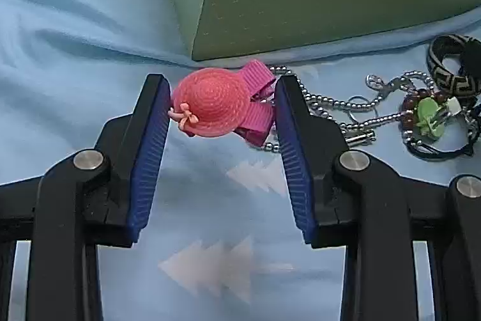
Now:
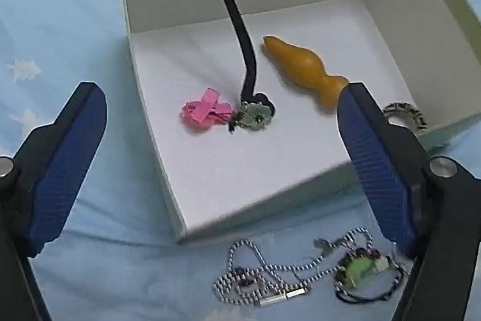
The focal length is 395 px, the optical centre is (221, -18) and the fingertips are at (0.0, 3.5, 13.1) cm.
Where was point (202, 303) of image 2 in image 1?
[226, 148]
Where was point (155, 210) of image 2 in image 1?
[166, 24]
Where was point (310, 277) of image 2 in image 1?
[369, 120]
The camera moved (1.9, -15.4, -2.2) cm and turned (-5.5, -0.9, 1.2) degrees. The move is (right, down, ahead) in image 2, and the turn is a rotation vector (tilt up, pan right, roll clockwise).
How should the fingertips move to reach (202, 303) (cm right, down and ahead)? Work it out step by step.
Match in image 1: (226, 148)
Lens distortion: too large to triangulate
Depth: about 19.7 cm
Right of the camera: about -1.3 cm
Down from the camera: about 21.2 cm
Offset = (right, down, depth) - fingertips = (-1.3, 21.2, 19.7) - (0.0, 3.5, 13.1) = (-1.3, 17.7, 6.6) cm
Is that point where the fingertips would close? no
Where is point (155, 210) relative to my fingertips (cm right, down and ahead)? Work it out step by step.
Match in image 1: (166, 24)
Lens distortion: too large to triangulate
Depth: about 23.7 cm
Right of the camera: about -4.5 cm
Down from the camera: about 15.7 cm
Offset = (right, down, depth) - fingertips = (-4.5, 15.7, 23.7) - (0.0, 3.5, 13.1) = (-4.5, 12.2, 10.6) cm
Is that point where the fingertips would close? no
